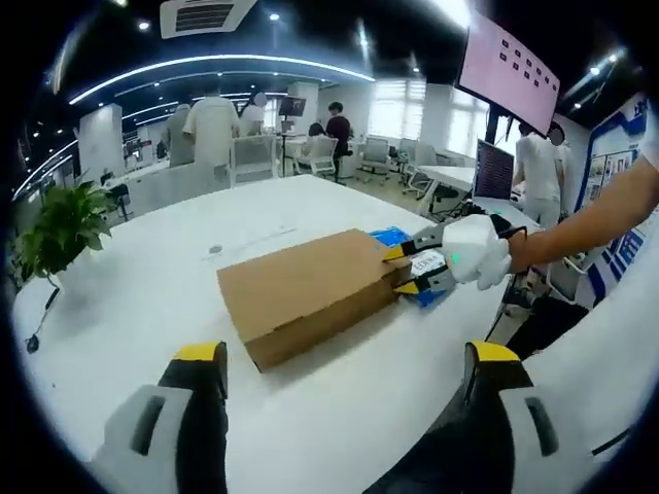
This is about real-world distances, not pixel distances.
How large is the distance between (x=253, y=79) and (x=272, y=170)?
4.519 meters

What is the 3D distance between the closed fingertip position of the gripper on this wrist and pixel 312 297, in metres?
0.169

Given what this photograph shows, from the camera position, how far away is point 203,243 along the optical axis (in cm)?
54.1

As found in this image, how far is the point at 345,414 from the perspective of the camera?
0.737 feet

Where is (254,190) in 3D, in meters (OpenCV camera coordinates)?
(-0.423, -0.284, 0.965)

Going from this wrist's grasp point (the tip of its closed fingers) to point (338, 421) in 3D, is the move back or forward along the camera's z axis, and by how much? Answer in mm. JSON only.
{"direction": "forward", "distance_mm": 91}

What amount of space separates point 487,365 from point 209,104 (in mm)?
2230

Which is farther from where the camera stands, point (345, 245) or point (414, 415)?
point (345, 245)

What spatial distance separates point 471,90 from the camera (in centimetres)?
47.9

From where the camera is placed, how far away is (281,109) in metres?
2.887

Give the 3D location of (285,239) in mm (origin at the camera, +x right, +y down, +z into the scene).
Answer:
(-158, -28, 594)

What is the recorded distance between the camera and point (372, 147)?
13.598ft

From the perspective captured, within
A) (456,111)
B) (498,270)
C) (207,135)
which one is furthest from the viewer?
(456,111)

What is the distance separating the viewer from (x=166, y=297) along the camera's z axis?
0.349 metres

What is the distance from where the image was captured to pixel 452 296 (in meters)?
0.432

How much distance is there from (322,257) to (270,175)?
2.014m

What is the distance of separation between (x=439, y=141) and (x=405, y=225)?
15.212ft

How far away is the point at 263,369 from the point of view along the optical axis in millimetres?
268

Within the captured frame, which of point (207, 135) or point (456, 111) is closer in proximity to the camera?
point (207, 135)

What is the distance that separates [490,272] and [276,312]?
0.261 metres

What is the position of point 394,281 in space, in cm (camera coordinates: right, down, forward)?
(9.2, 5.6, 36.7)

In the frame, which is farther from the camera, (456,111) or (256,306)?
(456,111)

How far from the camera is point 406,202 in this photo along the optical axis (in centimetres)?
321.7

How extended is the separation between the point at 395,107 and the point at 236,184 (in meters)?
4.549

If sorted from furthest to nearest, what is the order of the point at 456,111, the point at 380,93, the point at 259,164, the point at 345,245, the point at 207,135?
the point at 380,93 > the point at 456,111 > the point at 259,164 > the point at 207,135 > the point at 345,245

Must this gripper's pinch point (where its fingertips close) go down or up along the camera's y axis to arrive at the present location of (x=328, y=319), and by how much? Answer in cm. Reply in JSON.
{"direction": "down", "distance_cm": 5.0}

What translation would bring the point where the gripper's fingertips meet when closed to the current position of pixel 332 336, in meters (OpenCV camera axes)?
(-0.014, 0.091, 0.210)
